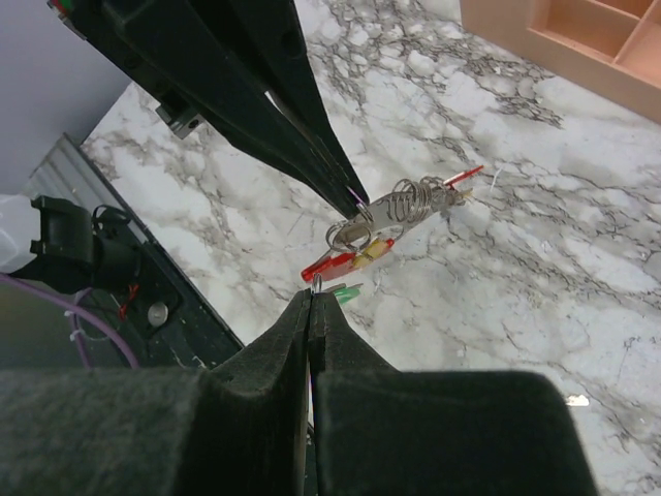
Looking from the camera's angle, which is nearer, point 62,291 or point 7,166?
point 62,291

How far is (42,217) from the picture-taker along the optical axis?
15.59 inches

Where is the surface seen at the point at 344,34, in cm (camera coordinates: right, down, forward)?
(1.5, -26.5, 49.8)

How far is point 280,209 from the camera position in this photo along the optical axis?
18.55 inches

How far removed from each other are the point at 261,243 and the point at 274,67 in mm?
335

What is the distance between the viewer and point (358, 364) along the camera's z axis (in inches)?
3.17

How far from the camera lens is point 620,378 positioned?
0.320 metres

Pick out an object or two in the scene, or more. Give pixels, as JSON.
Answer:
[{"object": "keyring", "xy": [406, 205]}, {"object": "yellow key", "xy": [376, 248]}, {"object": "red key", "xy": [338, 264]}]

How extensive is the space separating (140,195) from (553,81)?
51.6cm

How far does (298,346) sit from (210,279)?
414 mm

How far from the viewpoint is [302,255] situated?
447 mm

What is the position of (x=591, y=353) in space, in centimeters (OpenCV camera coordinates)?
(21.3, 8.6, 33.1)

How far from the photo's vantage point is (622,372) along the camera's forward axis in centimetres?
32.1

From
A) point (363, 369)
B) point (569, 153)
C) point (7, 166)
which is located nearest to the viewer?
point (363, 369)

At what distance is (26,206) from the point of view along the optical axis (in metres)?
0.384

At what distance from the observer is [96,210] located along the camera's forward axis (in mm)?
544

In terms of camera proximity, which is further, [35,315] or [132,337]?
[35,315]

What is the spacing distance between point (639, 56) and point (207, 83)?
393 millimetres
